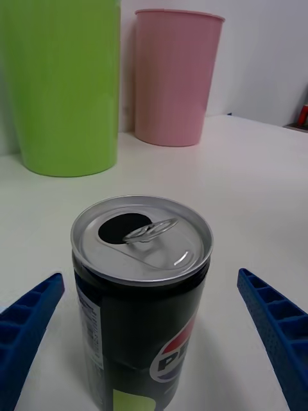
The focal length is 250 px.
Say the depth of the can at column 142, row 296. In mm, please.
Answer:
About 77 mm.
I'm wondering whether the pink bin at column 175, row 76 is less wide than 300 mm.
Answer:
yes
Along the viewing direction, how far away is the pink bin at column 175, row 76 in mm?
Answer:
Somewhere near 446 mm.
